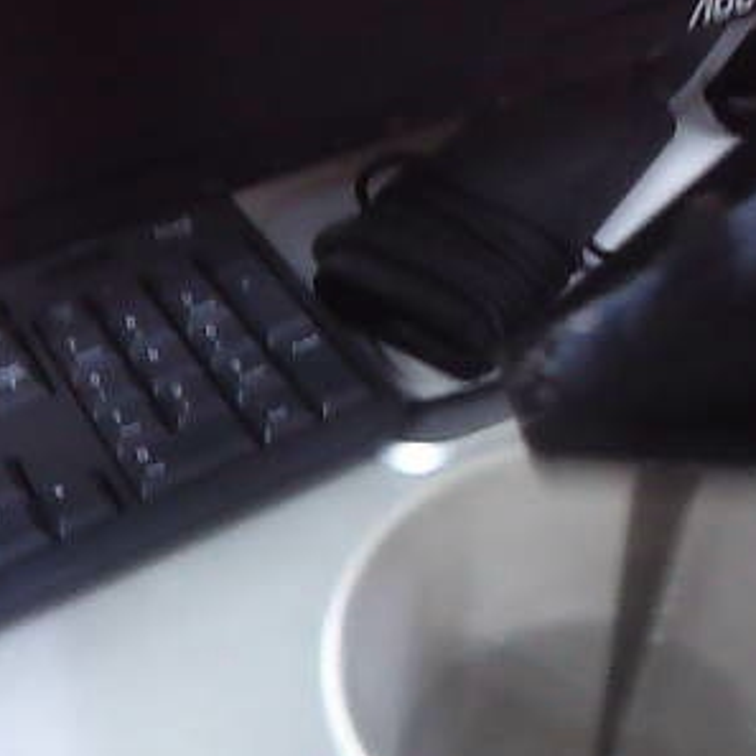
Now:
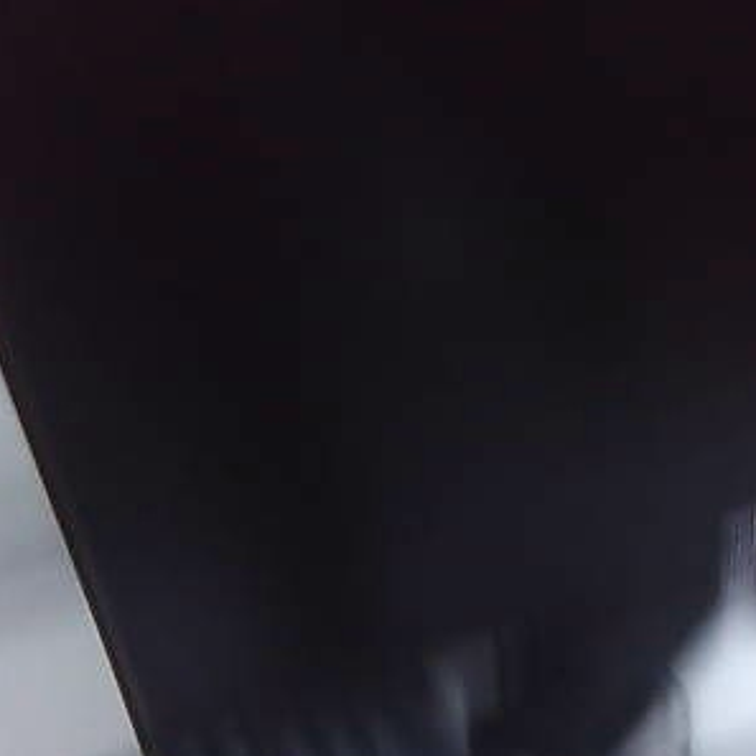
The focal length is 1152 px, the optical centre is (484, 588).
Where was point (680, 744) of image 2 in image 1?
hidden
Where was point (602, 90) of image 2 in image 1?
out of view
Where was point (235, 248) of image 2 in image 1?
out of view
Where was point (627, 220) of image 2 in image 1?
out of view
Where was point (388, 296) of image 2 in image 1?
out of view
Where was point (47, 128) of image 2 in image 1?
out of view
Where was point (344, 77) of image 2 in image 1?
out of view
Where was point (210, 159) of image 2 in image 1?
out of view
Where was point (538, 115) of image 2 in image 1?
out of view
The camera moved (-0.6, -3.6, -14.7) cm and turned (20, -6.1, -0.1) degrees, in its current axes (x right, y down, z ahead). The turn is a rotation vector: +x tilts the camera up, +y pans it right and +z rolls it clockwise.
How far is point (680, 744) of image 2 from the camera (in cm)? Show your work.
Match in image 1: hidden, so can't triangulate
Depth ≈ 56.6 cm
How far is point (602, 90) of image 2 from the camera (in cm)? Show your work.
Match in image 1: out of view, so can't triangulate
Depth ≈ 39.5 cm
